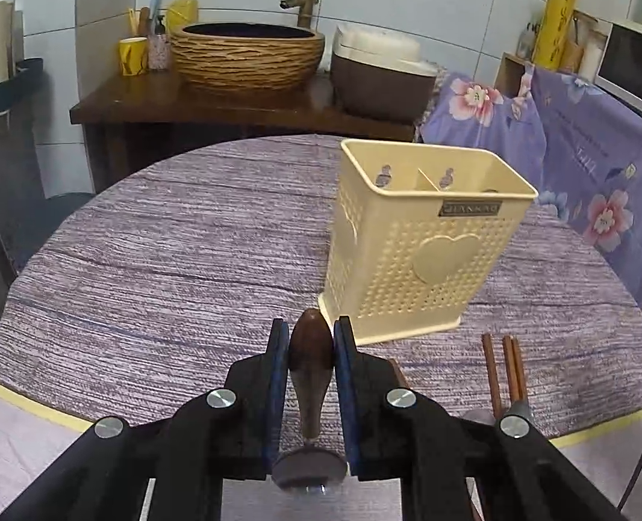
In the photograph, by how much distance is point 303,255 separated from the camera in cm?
38.8

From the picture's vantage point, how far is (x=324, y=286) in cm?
33.1

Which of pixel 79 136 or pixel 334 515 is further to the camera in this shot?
pixel 79 136

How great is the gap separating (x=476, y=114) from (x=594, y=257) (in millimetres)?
449

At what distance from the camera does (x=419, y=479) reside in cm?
5.4

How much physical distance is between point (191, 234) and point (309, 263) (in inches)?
5.21

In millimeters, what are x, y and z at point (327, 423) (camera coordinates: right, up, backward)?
(5, -118, -248)

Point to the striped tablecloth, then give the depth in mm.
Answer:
[190, 265], 348 mm

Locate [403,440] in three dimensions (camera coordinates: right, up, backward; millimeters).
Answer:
(17, -38, -69)

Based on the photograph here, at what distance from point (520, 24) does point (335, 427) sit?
144.7 cm

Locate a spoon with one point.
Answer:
(309, 375)

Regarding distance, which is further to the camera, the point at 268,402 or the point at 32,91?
the point at 32,91

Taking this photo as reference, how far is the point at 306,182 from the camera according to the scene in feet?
1.642

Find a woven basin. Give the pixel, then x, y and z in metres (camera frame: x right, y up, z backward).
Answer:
[248, 56], at (-0.149, 0.420, -0.668)

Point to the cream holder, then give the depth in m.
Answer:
(421,252), 0.247 m

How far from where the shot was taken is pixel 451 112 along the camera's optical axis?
0.773m

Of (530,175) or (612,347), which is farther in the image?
(530,175)

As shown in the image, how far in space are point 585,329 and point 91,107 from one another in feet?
3.185

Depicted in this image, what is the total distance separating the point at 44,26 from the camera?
1.768ft

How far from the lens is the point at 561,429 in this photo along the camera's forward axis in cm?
25.9

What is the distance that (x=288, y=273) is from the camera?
366 millimetres
